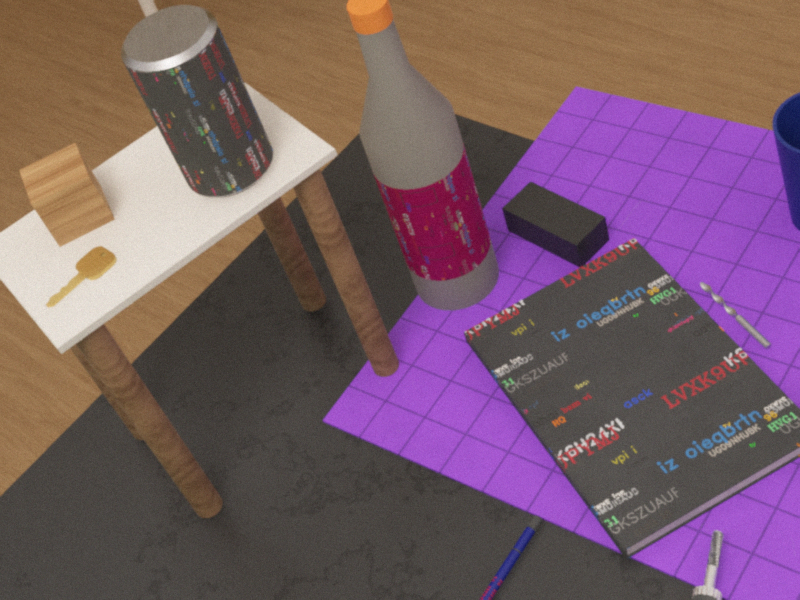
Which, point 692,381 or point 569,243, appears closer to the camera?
point 692,381

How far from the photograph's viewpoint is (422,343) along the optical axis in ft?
3.48

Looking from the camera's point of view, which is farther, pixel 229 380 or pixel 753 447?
pixel 229 380

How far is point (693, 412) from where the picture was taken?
931mm

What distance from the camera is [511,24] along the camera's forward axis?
2462mm

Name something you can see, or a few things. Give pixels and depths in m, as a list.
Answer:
- block (556, 224): 1.071 m

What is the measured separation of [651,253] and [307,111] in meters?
1.48

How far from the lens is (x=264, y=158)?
86.3 centimetres

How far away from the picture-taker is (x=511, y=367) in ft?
3.29

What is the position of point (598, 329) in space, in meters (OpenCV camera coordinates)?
(0.161, 0.024, 1.005)

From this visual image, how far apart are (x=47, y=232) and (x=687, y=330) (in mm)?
497

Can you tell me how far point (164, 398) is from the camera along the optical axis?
3.601 feet

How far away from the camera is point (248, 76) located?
2.57 m

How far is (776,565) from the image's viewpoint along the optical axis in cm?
85.1

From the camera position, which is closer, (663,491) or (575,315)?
(663,491)

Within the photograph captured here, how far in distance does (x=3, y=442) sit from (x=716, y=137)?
1393 millimetres

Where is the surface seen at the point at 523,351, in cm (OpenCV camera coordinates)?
(10.1, 4.2, 100.9)

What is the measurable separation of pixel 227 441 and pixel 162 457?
11.9 centimetres
